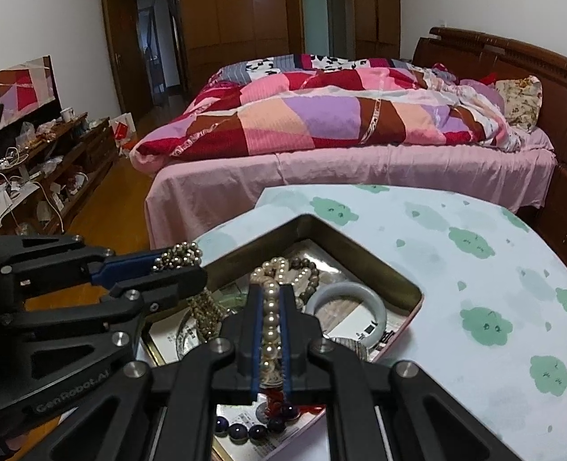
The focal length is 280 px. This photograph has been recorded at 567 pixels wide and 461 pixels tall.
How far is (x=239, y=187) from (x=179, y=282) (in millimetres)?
693

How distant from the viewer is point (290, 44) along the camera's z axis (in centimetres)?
259.3

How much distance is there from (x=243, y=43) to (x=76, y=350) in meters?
3.282

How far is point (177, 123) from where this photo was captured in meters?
0.859

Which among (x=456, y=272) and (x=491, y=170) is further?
(x=491, y=170)

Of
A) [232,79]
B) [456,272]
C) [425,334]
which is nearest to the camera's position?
[425,334]

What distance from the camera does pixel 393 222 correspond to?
325mm

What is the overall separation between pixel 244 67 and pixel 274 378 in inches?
75.42

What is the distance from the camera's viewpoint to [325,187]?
15.19 inches

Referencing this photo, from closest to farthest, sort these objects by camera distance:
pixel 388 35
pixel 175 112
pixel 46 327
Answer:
1. pixel 46 327
2. pixel 388 35
3. pixel 175 112

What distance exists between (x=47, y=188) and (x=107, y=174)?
2.389ft

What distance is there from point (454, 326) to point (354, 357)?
8.14 inches

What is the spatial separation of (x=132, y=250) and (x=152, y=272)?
121.4 centimetres

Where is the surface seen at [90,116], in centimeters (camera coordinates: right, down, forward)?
(-187.0, -111.2, 200.6)

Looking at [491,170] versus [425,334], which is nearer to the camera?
[425,334]

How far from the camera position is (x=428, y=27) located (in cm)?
201.3

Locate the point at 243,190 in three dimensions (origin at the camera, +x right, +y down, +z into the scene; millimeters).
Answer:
(-120, -118, 807)

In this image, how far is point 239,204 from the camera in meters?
0.830

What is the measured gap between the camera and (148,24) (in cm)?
296.9

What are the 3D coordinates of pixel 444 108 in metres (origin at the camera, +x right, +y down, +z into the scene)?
(0.699, -0.515, 0.943)

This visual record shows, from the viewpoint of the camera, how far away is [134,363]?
0.065 m

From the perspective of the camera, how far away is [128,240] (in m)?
1.217

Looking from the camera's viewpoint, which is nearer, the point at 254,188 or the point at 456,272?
the point at 456,272
